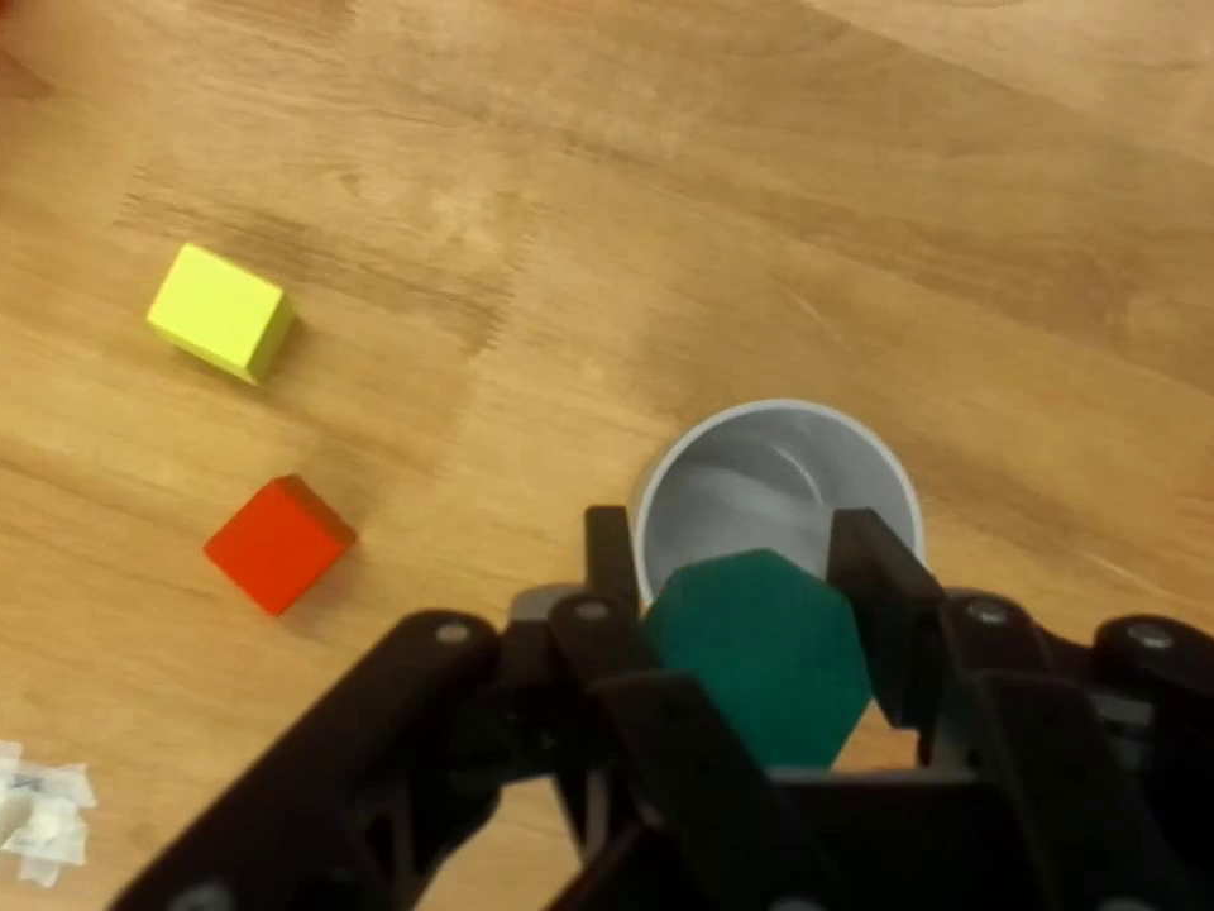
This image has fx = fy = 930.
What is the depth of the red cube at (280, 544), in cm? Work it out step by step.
True size: about 3.4 cm
Opposite edges: (242, 506), (317, 581)
Size in the image = sqrt((317 - 242)^2 + (581 - 506)^2) = 106 px
Distance from the camera = focal length * true size / size in the image = 930 * 3.4 / 106 = 29.8 cm
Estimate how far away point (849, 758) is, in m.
0.343
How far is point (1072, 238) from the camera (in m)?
0.337
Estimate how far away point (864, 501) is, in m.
0.299
